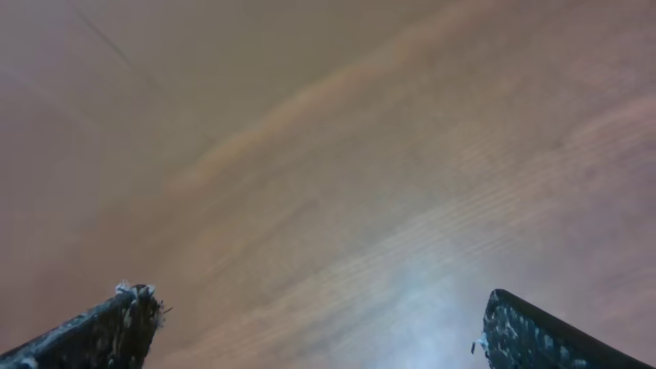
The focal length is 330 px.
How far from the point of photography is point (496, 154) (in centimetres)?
45.2

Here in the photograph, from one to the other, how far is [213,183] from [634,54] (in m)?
0.679

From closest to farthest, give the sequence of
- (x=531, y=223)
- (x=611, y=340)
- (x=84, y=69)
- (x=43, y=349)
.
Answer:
(x=43, y=349)
(x=611, y=340)
(x=531, y=223)
(x=84, y=69)

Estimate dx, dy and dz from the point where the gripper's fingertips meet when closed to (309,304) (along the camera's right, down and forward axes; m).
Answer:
(-0.022, 0.131, 0.357)

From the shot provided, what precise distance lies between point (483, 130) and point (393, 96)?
162mm

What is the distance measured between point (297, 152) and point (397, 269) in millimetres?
271

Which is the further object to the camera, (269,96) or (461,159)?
(269,96)

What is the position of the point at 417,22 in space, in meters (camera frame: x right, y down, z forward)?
(0.178, -0.309, 0.634)

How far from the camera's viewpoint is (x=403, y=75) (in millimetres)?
584

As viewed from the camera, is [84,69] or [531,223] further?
[84,69]

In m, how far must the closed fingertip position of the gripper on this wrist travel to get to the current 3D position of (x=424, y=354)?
0.340

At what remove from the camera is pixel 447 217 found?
0.436m

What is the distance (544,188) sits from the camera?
16.03 inches

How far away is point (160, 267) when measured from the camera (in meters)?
0.586

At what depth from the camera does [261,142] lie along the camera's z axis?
63.8cm

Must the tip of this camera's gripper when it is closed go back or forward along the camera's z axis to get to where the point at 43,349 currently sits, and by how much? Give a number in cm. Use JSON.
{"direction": "back", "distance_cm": 3.4}

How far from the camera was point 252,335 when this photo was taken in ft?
1.514

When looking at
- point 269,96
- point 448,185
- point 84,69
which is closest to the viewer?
point 448,185

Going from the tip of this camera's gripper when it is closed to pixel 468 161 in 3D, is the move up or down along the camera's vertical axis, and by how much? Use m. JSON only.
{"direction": "up", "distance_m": 0.065}

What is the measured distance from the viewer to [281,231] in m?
0.525

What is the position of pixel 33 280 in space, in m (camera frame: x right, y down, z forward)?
(-0.623, 0.207, 0.703)

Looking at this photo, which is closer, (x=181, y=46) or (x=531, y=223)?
(x=531, y=223)

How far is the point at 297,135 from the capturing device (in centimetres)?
61.0

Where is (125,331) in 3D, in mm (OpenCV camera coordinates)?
(-47, 35, 78)

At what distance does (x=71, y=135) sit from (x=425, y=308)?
65.8 centimetres

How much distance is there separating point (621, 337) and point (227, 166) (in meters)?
0.603

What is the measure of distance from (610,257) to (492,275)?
117 millimetres
